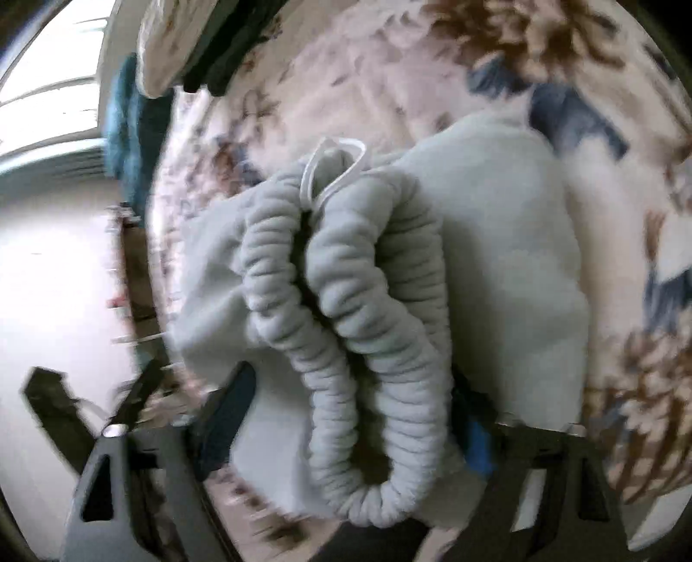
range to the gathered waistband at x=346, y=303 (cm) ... 6.9
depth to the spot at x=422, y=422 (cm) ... 7.5
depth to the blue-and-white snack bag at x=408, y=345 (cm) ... Not found.
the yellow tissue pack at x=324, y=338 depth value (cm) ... Not in frame.
